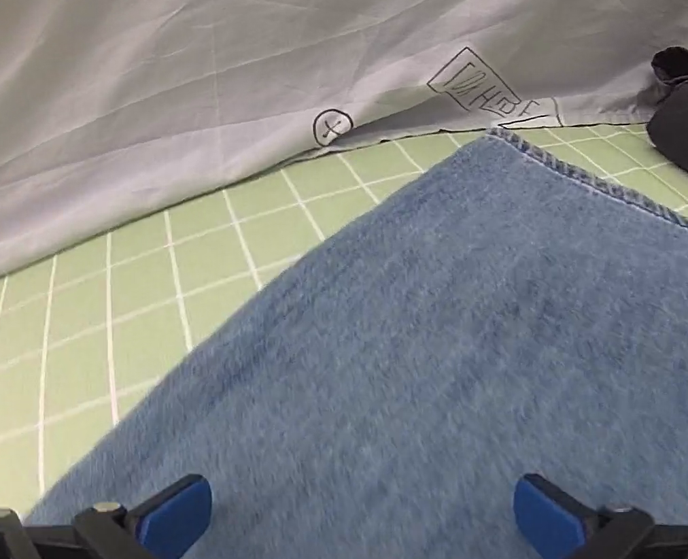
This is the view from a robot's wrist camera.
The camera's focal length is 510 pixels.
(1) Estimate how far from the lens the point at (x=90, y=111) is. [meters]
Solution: 0.266 meters.
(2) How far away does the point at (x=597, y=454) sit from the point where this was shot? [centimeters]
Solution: 15.1 centimeters.
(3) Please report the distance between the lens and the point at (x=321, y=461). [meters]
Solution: 0.162 meters.
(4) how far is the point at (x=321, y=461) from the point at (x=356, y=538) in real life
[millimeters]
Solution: 30 millimeters.
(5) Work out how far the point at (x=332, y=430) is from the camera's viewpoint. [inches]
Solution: 6.7 inches.
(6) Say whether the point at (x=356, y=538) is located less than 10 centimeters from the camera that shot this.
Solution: No.
